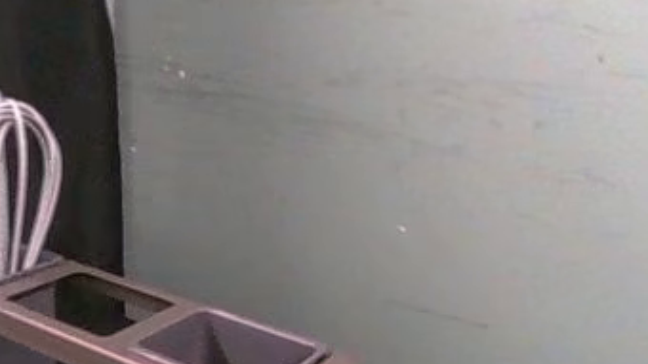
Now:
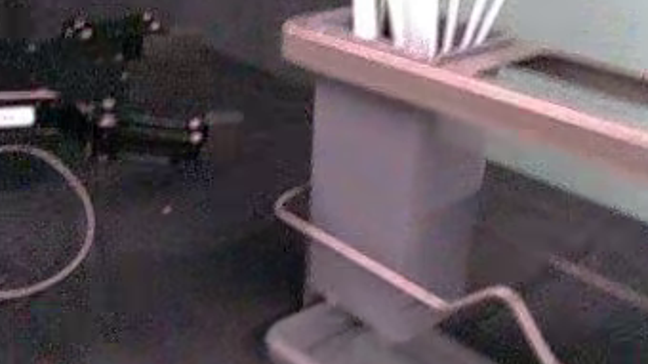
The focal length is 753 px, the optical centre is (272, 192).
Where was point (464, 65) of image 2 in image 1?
[9, 288]
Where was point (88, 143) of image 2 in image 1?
out of view
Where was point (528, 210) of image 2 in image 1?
out of view
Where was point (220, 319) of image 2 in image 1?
out of view
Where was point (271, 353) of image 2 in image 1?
out of view
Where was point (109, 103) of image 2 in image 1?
out of view
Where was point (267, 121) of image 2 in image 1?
out of view
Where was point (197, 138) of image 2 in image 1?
out of view
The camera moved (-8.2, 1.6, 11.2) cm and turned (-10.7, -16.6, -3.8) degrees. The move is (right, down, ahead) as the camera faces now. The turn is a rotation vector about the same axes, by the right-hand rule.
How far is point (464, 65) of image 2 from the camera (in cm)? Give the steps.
Same point in image 1: (9, 288)
Lens distortion: small
Without the rotation = (9, 288) rotated by (10.7, 16.6, 3.8) degrees = (237, 135)
Parallax in x = 237 - 464 = -227 px
Pixels from centre = 237 - 272 = -35 px
Depth = (focal length * move right - pixels from centre * move ahead) / parallax = (753 * (-8.2) - (-35) * 11.2) / (-227) = (-6174.6 - (-392)) / (-227) = -5782.6 / (-227) = 25.5 cm
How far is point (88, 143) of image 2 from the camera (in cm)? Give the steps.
Same point in image 1: out of view, so can't triangulate
Depth ≈ 36.8 cm
